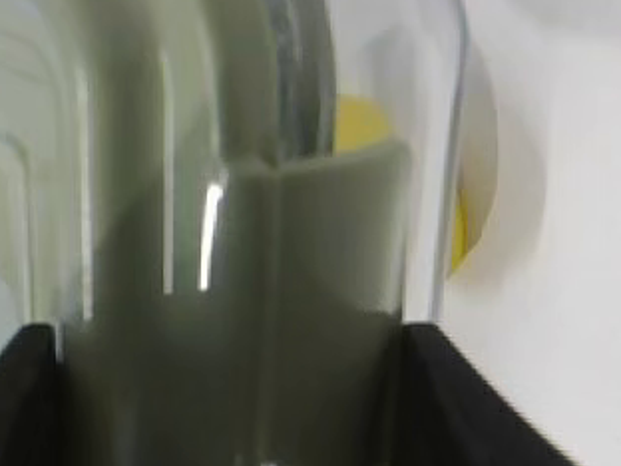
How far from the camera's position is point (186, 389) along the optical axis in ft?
0.321

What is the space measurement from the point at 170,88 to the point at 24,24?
0.065 ft

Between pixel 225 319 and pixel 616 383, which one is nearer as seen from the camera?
pixel 225 319

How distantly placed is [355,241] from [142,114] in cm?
2.5

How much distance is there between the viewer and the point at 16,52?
0.103 metres

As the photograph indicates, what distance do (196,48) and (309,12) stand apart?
0.013 meters

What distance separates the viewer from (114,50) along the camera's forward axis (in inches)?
3.62

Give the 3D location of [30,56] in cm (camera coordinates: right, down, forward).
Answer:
(-3.0, -1.9, 10.1)

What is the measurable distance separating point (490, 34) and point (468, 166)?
3.8 centimetres

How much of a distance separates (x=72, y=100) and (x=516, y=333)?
8.23 inches

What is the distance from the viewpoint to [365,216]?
0.099 meters

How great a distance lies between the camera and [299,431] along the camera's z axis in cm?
10.2

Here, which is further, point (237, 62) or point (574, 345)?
point (574, 345)

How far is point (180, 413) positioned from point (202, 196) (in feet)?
0.075

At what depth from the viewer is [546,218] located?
0.271 metres

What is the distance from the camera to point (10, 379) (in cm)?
10.1

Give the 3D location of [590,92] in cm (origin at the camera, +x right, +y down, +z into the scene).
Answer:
(7.1, -3.6, 25.7)

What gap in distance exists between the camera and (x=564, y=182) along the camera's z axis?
26.6cm

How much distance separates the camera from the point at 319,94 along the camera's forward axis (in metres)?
0.095

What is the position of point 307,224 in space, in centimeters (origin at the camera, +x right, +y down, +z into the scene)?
(0.0, -0.1, 9.4)

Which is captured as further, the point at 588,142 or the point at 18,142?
the point at 588,142
